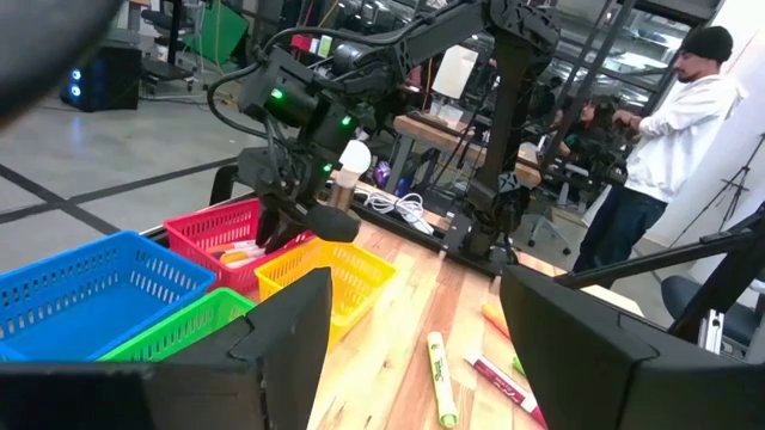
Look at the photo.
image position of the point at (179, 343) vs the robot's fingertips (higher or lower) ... lower
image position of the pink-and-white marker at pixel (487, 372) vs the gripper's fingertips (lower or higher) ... lower
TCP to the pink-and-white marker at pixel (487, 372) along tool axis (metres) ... 0.266
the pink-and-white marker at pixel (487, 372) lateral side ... right
